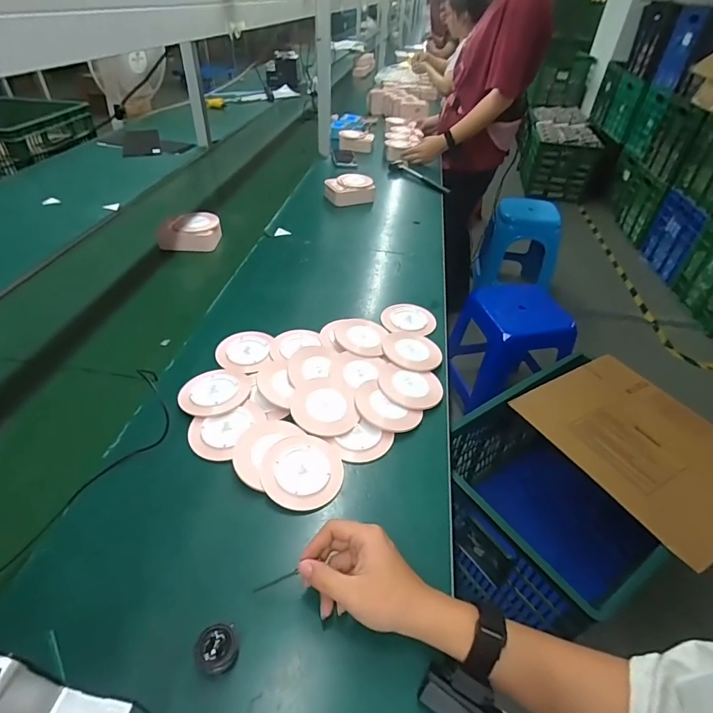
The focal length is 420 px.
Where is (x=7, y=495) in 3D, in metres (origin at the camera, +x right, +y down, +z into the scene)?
(-0.415, 0.165, 0.501)

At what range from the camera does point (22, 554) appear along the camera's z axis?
43.9 cm

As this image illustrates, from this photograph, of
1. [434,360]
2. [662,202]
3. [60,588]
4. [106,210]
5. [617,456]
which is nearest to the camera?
[60,588]

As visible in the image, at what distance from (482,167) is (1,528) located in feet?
5.065

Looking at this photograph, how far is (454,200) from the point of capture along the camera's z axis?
1552 mm

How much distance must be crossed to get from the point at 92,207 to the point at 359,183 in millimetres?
685

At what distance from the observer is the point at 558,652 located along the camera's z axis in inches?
14.07

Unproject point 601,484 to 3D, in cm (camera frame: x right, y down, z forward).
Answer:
(52.4, 27.4, 90.1)

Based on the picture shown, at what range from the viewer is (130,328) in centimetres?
72.4

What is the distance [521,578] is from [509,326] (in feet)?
2.376

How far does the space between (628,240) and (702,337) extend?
788 millimetres

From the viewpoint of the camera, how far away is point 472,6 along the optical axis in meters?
1.895

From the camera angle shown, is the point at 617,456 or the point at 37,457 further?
the point at 617,456

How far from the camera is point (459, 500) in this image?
3.079 ft

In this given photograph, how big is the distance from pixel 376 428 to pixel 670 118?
254.2 cm

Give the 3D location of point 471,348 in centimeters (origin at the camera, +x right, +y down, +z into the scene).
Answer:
(39.7, -2.8, 145.3)

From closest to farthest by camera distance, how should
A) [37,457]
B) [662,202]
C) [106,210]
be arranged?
[37,457]
[106,210]
[662,202]

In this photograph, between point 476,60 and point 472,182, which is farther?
point 472,182

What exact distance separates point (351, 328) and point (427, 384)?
0.170 metres

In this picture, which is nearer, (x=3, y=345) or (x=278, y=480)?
(x=278, y=480)

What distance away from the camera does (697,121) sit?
77.00 inches

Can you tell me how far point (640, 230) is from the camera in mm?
2236

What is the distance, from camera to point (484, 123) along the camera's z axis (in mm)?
1314
